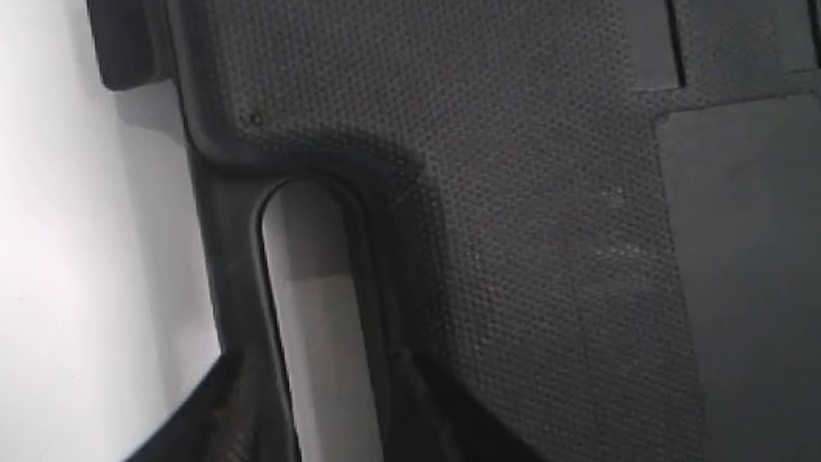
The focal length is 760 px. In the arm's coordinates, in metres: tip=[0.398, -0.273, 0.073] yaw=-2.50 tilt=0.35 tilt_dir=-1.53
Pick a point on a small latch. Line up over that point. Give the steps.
Small latch: pixel (123, 35)
Going straight down, the gripper lands at: (272, 347)
Error right in the picture ≈ -0.035 m
Error up in the picture ≈ 0.076 m
Picture right, in the arm's axes = (cos(yaw), sin(yaw)) = (cos(-2.50), sin(-2.50)) = (-0.801, -0.598)
Picture up, in the arm's axes = (-sin(yaw), cos(yaw)) = (0.598, -0.801)
Move = error right * picture right + error up * picture up = -0.035 * (-0.801, -0.598) + 0.076 * (0.598, -0.801) = (0.073, -0.040) m
New position = tip + move = (0.398, -0.273) + (0.073, -0.040) = (0.471, -0.313) m
Distance to move = sqrt(0.073^2 + (-0.040)^2) = 0.083 m
Already lined up (within 0.02 m)? 0.083 >= 0.02, so no
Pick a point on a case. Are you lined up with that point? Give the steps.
Case: pixel (495, 128)
Going straight down, the gripper lands at: (272, 347)
Error right in the picture ≈ 0.050 m
Error up in the picture ≈ 0.052 m
Picture right, in the arm's axes = (cos(yaw), sin(yaw)) = (cos(-2.50), sin(-2.50)) = (-0.801, -0.598)
Picture up, in the arm's axes = (-sin(yaw), cos(yaw)) = (0.598, -0.801)
Move = error right * picture right + error up * picture up = 0.050 * (-0.801, -0.598) + 0.052 * (0.598, -0.801) = (-0.009, -0.072) m
New position = tip + move = (0.398, -0.273) + (-0.009, -0.072) = (0.389, -0.345) m
Distance to move = sqrt((-0.009)^2 + (-0.072)^2) = 0.073 m
Lined up (within 0.02 m)? 0.073 >= 0.02, so no
